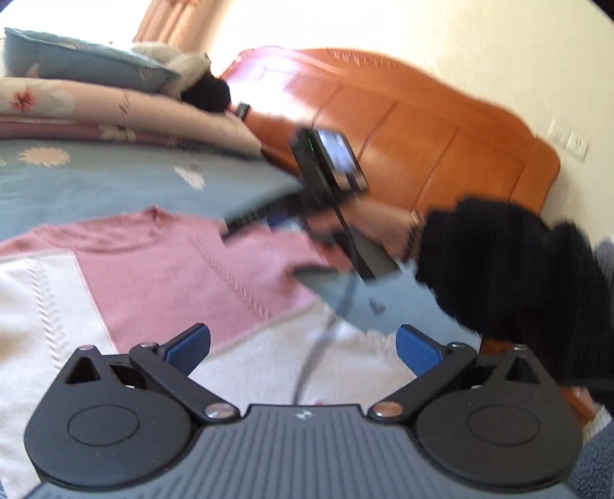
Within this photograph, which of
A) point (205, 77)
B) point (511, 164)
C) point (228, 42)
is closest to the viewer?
point (511, 164)

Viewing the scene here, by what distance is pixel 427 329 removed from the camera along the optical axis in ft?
1.60

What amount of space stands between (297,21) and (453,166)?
127.1 cm

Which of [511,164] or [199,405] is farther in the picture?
[511,164]

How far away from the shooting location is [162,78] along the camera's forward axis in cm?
77.8

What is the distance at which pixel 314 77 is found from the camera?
1.11 metres

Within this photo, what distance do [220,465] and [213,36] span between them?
101.45 inches

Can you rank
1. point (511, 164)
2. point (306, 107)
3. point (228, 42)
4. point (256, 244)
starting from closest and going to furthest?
point (256, 244)
point (511, 164)
point (306, 107)
point (228, 42)

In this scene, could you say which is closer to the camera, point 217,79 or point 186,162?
point 186,162

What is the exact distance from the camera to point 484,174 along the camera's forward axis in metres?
0.75

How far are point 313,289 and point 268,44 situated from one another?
162.8 centimetres

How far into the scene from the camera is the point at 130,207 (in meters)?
0.42

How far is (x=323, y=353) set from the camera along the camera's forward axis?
325 mm

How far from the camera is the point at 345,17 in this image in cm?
107.4

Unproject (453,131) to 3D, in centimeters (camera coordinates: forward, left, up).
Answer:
(81.1, -50.8, 43.5)

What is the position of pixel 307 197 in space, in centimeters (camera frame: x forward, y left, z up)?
(29.7, -0.3, 6.4)

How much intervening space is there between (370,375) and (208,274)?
0.794 ft

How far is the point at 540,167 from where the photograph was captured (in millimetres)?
654

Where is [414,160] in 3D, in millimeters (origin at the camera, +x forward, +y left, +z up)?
(871, -370, 331)

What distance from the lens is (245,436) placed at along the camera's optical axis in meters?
0.05

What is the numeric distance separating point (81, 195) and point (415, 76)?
1.15 metres

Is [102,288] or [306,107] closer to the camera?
[102,288]

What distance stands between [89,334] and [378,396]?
0.31m
